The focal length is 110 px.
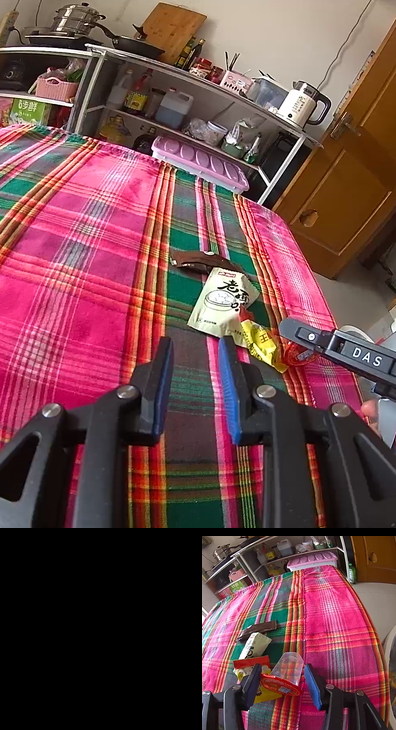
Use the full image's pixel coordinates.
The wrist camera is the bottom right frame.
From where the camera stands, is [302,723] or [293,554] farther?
[293,554]

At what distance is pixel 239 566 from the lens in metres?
0.897

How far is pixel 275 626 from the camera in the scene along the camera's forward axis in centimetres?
18.2

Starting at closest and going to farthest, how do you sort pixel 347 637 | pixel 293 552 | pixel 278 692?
pixel 278 692 → pixel 347 637 → pixel 293 552

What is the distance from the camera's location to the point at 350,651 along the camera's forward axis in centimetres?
12.3

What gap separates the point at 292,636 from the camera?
0.162 meters

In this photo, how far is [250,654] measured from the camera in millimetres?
140

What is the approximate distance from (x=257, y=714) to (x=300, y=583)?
284 mm

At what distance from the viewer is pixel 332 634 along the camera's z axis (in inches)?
5.72

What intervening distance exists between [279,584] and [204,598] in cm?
143.1

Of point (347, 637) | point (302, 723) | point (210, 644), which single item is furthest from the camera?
point (210, 644)

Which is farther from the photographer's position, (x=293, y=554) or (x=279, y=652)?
(x=293, y=554)

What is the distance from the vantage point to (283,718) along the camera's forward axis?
0.307 feet

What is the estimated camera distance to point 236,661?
0.127 m

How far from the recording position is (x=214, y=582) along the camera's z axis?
1066mm

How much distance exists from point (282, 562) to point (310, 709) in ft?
4.859

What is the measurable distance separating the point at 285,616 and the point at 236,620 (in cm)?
14.8

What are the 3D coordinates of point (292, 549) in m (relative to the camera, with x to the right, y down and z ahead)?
(-0.032, -0.982, 0.982)

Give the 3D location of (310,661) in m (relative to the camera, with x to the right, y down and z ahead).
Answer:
(0.015, 0.035, 0.130)

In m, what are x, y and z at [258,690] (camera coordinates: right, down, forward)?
(-0.047, 0.070, 0.108)

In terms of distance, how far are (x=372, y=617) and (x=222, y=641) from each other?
3.160 feet

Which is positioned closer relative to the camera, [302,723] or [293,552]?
[302,723]

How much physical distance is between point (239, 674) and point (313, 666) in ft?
0.321
